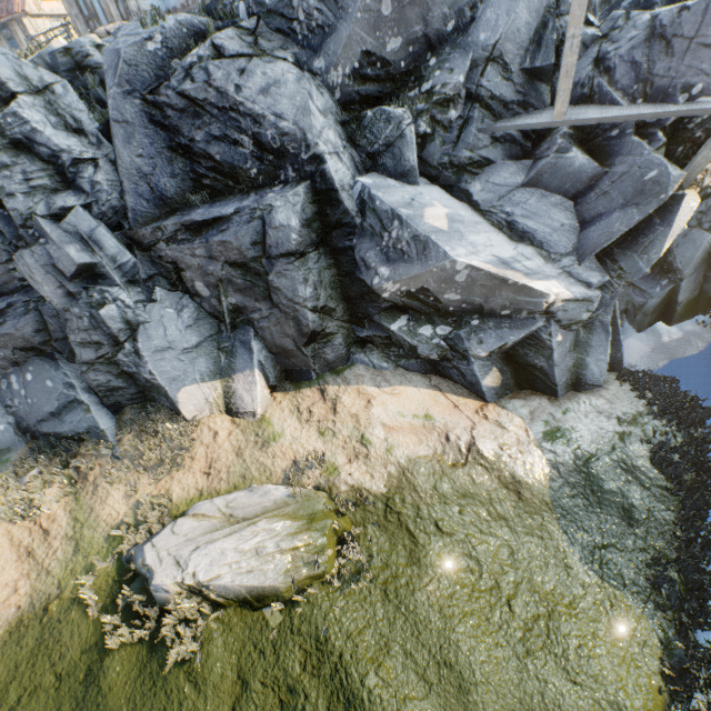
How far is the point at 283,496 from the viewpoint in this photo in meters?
7.52

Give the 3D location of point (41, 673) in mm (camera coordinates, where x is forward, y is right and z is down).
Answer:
(6035, -5328, 5403)

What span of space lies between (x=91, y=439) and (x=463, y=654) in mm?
9212

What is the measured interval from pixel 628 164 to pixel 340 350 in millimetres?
8005

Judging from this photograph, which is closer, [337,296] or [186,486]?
[186,486]

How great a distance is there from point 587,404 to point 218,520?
9.46m

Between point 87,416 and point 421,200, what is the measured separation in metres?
9.70

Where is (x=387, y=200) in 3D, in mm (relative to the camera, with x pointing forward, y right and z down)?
(8086, 720, -3525)

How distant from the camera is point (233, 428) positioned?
29.0 ft

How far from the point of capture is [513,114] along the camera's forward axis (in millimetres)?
9406

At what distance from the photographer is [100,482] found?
823 centimetres

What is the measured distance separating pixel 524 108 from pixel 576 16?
2.23 metres

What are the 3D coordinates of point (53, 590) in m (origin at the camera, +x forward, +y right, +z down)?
(6.87, -5.83, 4.54)

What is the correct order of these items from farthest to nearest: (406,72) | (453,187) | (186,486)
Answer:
(453,187) → (406,72) → (186,486)

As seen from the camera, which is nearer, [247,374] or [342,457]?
[342,457]

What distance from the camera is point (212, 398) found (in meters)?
9.06

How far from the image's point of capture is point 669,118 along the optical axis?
7656 mm

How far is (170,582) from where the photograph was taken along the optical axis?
6.35 meters

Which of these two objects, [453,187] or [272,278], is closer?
[272,278]

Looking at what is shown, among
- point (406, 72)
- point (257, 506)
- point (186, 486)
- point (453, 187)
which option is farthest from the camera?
point (453, 187)

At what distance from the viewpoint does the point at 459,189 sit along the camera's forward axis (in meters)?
9.74

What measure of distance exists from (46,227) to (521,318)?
36.7 feet

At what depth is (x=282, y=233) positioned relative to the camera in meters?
7.86
